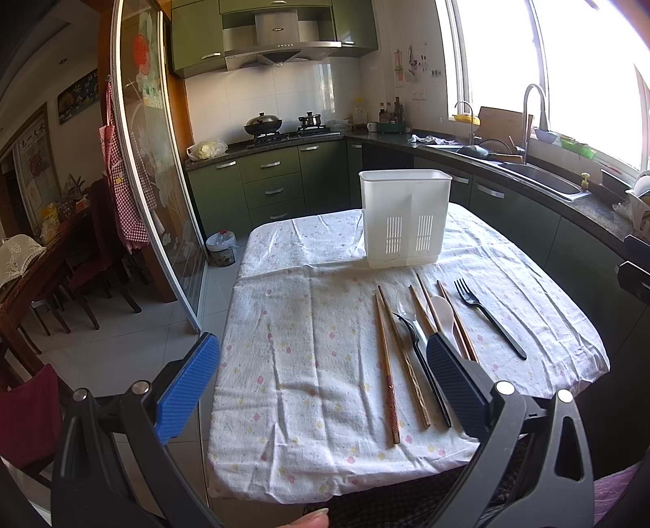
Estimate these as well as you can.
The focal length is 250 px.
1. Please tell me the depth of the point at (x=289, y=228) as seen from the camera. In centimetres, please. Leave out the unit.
60.0
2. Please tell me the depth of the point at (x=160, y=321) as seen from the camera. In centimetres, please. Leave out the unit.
136.6
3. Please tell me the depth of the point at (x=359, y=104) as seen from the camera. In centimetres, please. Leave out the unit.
212.6
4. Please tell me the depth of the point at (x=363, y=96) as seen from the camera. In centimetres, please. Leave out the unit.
211.6
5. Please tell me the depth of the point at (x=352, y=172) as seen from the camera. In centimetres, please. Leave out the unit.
191.1
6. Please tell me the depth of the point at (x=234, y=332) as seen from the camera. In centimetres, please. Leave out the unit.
33.7
